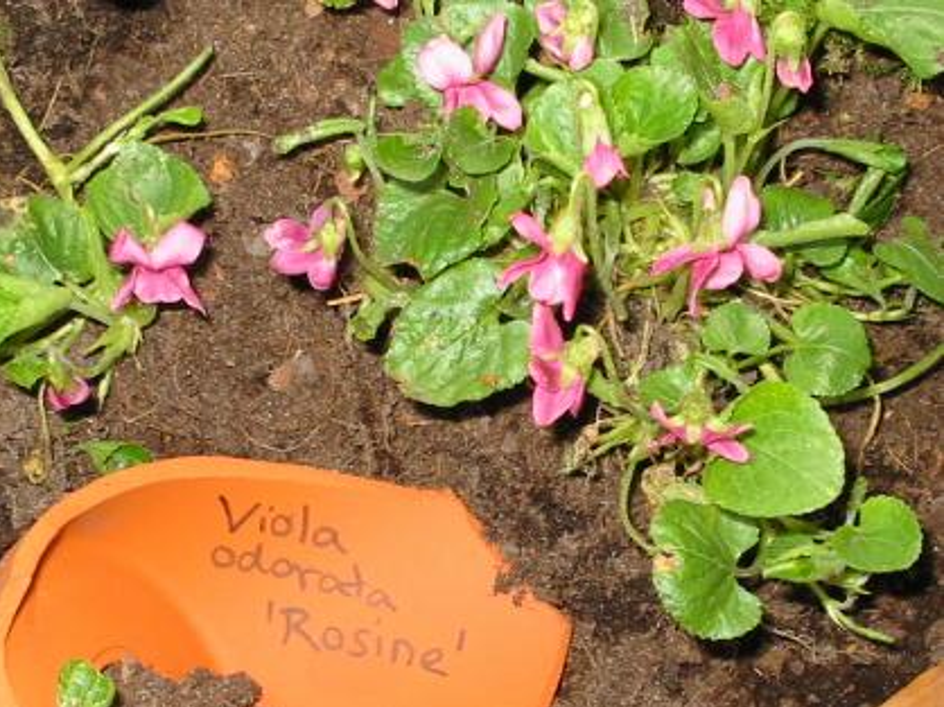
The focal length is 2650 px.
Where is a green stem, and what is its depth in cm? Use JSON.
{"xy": [129, 118], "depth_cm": 52.4}
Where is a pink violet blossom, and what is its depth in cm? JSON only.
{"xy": [728, 249], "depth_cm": 48.9}
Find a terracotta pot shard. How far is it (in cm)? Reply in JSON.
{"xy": [278, 620], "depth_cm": 52.5}
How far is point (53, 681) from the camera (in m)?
0.515
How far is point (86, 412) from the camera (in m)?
0.532
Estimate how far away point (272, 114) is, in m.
0.537
